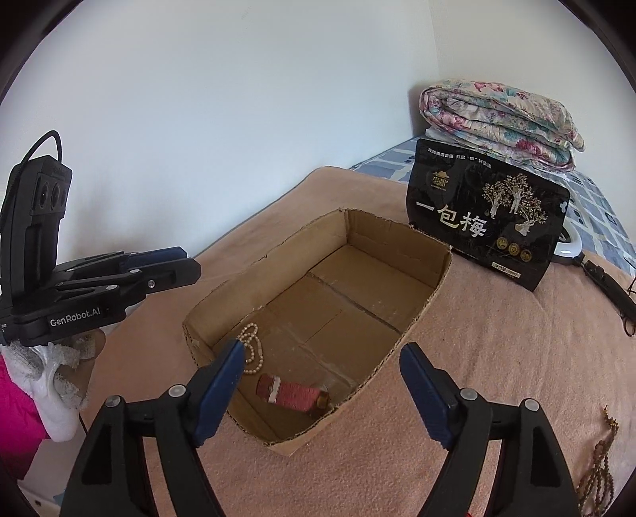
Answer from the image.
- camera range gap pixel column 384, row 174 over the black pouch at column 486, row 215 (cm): 32.6
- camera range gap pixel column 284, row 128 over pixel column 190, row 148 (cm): 12.4
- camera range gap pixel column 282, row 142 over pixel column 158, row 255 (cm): 30.6
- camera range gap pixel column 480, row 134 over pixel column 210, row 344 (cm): 44.7
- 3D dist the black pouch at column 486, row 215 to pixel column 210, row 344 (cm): 38.6
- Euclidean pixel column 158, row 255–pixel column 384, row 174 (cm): 57.9
